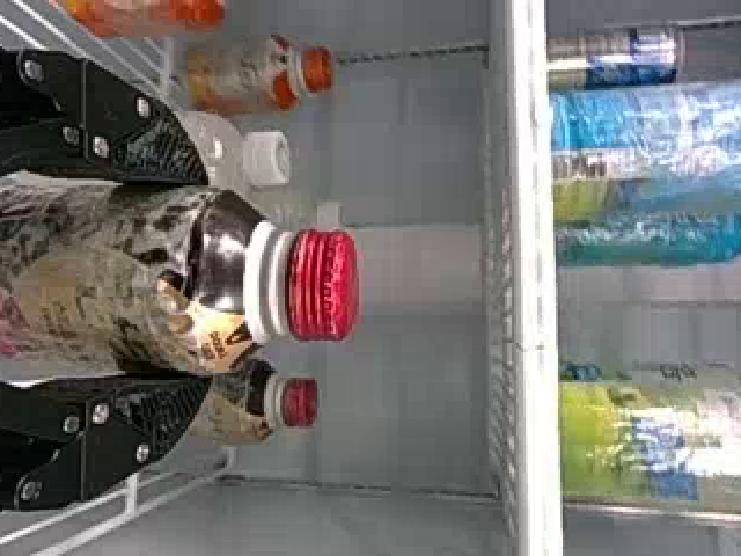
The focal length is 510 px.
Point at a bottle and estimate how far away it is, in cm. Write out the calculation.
Position in the image: (260, 75)
Opposite edges: (188, 80), (331, 68)
Size in the image = sqrt((331 - 188)^2 + (80 - 68)^2) = 144 px
Actual size: about 12.7 cm
Depth = focal length * actual size / size in the image = 510 * 12.7 / 144 = 45.0 cm
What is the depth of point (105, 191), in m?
0.174
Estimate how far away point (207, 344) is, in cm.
15.8
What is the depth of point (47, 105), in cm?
12.1
